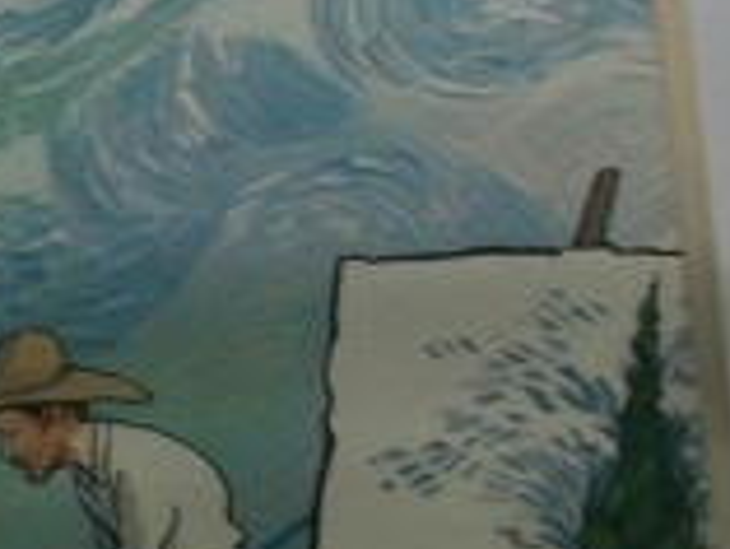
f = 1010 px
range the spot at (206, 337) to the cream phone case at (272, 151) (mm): 19
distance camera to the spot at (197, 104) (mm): 95
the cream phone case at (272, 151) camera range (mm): 97
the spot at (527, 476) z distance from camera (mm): 102
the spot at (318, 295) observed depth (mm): 98
